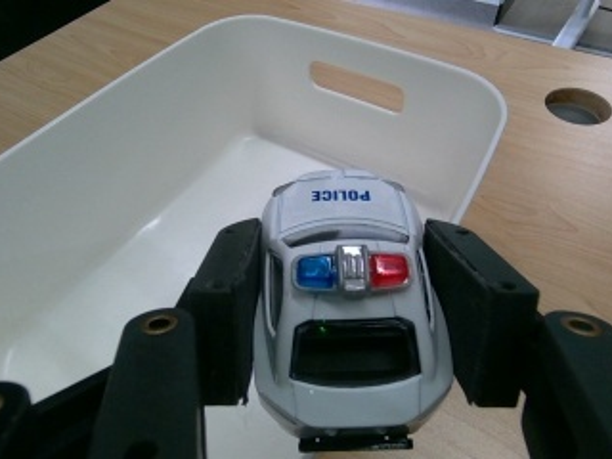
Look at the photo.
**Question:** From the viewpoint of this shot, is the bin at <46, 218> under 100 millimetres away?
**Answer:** No

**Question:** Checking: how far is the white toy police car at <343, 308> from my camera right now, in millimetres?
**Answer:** 81 millimetres

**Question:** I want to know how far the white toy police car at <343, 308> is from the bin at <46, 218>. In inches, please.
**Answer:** 9 inches

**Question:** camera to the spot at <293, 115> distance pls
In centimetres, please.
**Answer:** 31 centimetres

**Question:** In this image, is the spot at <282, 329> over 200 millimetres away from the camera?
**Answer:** No

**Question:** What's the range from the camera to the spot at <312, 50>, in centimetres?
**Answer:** 27 centimetres

